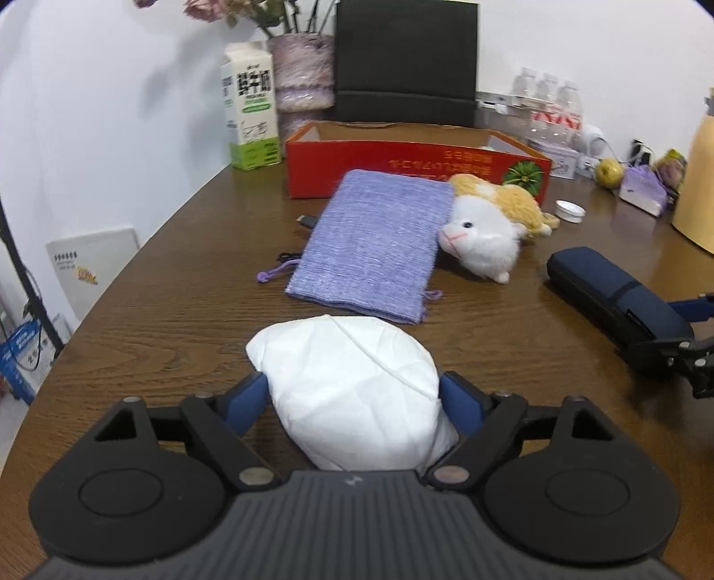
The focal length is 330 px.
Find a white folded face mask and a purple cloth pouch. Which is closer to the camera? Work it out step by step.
White folded face mask: at (347, 392), depth ≈ 13.4 cm
Purple cloth pouch: at (370, 241), depth ≈ 23.0 cm
Compare the depths: 13.4 < 23.0
Answer: white folded face mask
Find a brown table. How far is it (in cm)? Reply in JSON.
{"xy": [178, 312], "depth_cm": 21.1}
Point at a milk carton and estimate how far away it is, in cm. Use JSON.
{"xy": [249, 111], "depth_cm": 46.5}
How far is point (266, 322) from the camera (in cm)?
20.3
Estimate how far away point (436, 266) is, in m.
0.26
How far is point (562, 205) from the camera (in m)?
0.36
